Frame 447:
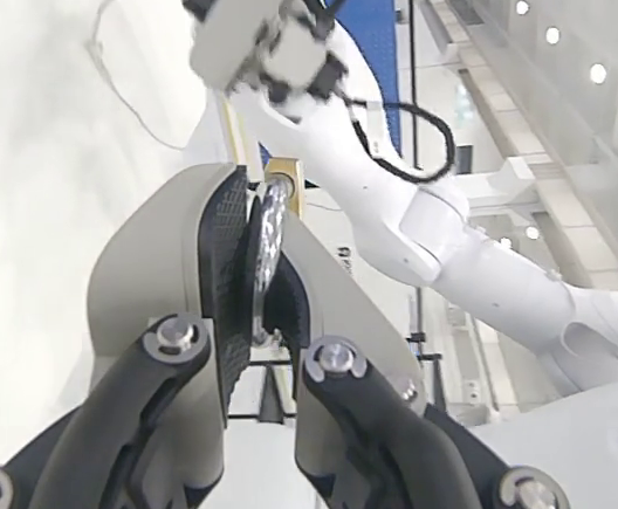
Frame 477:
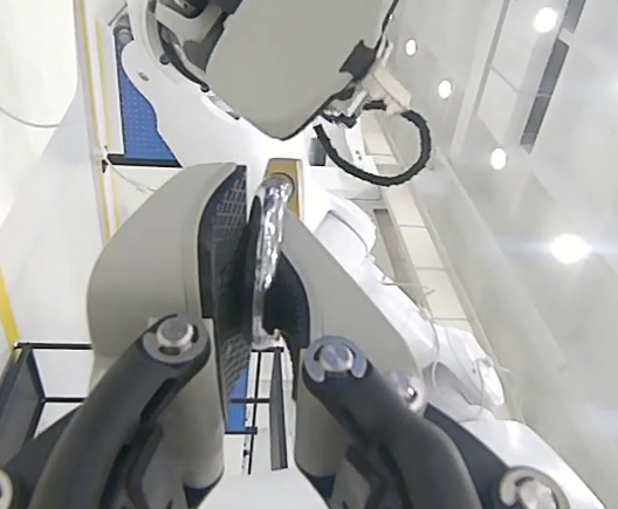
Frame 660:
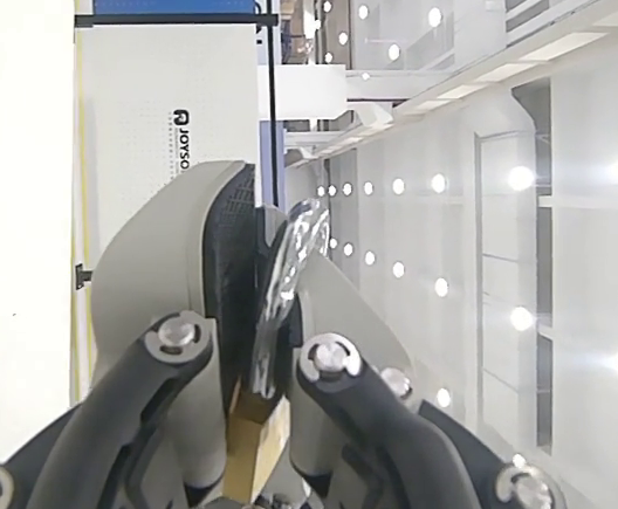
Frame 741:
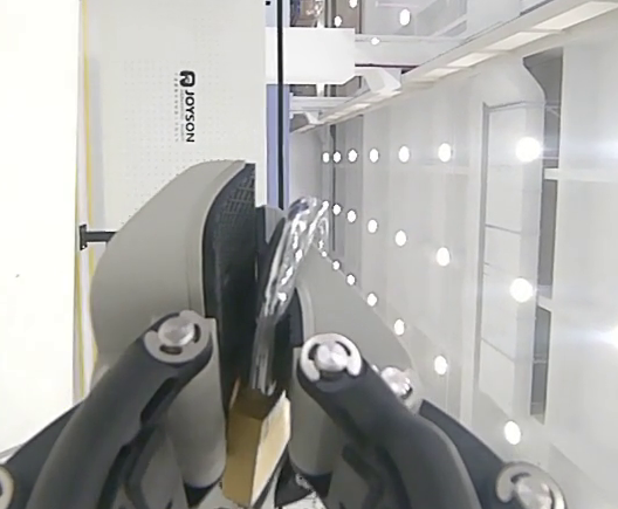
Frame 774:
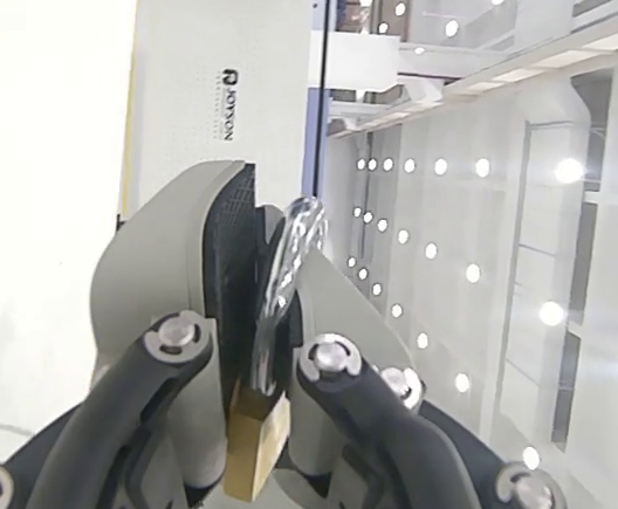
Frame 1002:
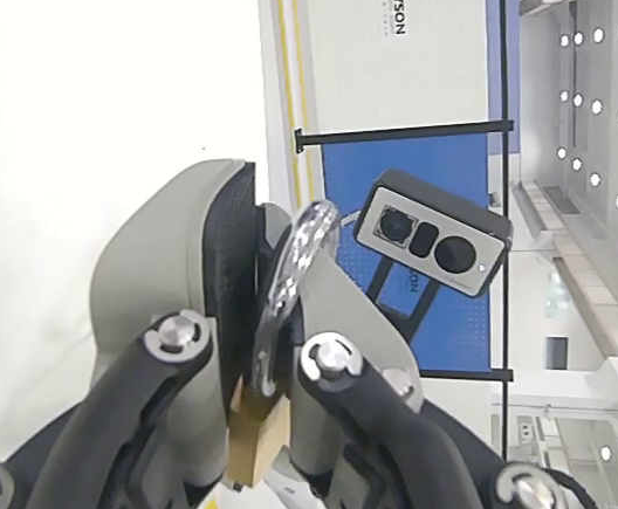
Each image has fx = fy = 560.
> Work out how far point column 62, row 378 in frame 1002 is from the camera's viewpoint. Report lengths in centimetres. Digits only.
30
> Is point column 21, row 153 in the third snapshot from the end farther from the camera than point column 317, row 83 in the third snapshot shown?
No.
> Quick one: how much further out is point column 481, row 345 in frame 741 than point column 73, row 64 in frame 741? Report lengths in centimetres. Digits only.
815
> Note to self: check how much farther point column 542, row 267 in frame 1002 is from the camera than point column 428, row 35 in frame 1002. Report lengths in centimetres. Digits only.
592
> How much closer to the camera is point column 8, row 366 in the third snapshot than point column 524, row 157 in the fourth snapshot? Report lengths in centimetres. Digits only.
733
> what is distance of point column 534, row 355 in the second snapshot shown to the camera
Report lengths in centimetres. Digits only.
788
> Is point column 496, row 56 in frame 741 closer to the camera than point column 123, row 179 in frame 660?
No.
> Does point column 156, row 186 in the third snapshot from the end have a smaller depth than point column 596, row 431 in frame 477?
Yes.
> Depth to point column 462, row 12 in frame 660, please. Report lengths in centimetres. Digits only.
766
